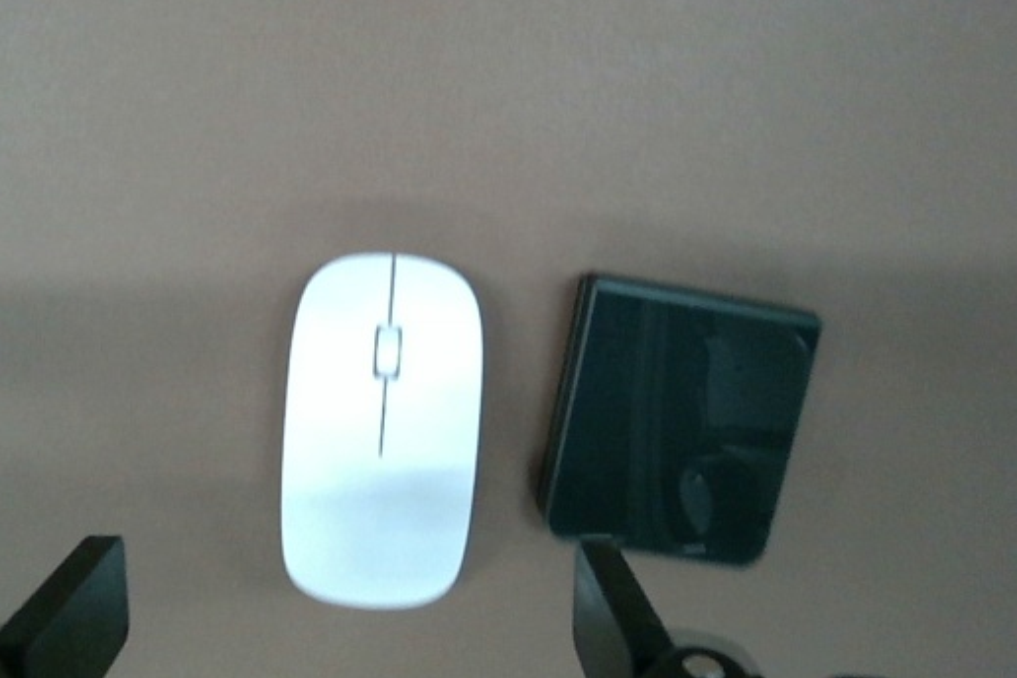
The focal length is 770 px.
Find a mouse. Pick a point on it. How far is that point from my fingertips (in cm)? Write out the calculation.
Where the fingertips would meet: pixel (350, 585), depth ≈ 16.4 cm
Mouse: pixel (385, 365), depth ≈ 21.5 cm
Ahead = object depth − fingertip depth = 21.5 − 16.4 = 5.1 cm
Right of the fingertips ≈ 0.7 cm
Down from the fingertips ≈ -4.3 cm
Total distance = √(ahead² + right² + down²) = √(5.1² + 0.7² + (-4.3)²) = 6.7 cm
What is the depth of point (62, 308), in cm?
23.7
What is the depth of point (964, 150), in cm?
23.3
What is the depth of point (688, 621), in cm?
25.2
